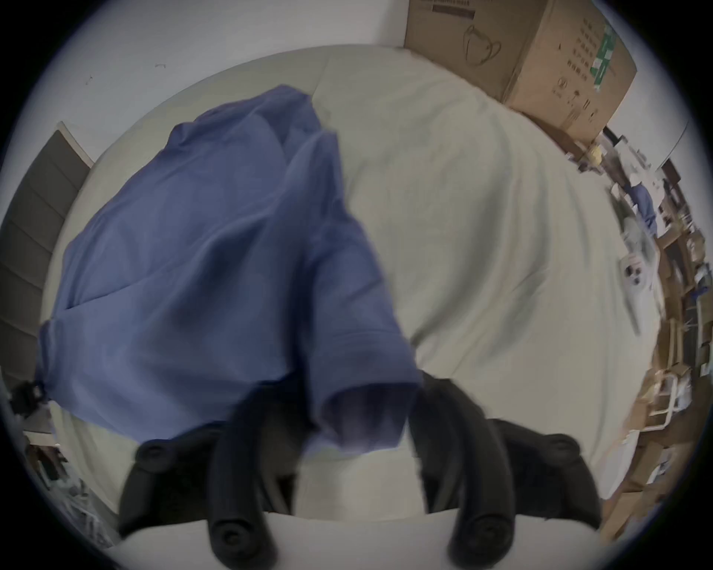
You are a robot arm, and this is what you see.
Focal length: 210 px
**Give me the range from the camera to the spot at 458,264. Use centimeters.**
13

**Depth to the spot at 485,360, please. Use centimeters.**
11

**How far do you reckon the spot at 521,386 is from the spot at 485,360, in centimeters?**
4

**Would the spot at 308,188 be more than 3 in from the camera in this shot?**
Yes

